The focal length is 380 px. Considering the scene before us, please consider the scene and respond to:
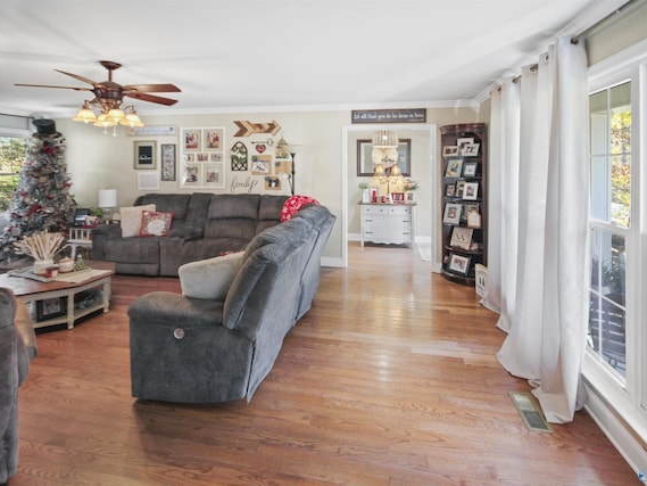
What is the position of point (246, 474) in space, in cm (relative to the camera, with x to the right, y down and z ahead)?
(-35, 104, 171)

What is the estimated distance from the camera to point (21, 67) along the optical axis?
3.75m

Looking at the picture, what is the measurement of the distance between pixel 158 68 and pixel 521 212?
3.58 meters

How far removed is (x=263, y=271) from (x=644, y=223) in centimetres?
189

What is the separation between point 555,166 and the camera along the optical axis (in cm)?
231

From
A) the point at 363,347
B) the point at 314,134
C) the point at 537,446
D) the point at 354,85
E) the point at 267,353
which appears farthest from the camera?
the point at 314,134

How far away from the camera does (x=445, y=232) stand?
5.24 m

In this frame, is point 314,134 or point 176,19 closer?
point 176,19

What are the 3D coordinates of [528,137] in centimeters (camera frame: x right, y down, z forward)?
(145, -75, 272)

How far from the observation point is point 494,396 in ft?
7.73

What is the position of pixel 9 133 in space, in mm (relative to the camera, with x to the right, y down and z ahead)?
(-5142, -1787, 6203)

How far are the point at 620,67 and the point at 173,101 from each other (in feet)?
12.1

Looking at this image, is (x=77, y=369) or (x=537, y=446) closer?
(x=537, y=446)

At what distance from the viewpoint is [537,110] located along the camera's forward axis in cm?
264

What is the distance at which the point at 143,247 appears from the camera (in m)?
5.18

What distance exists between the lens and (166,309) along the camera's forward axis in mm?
2144

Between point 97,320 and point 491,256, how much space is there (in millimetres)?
3899

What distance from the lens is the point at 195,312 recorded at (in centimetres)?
212

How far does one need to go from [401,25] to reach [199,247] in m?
3.68

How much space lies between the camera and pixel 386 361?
9.23ft

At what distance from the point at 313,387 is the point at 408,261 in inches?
165

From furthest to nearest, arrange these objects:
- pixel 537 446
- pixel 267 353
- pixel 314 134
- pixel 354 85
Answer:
pixel 314 134 → pixel 354 85 → pixel 267 353 → pixel 537 446
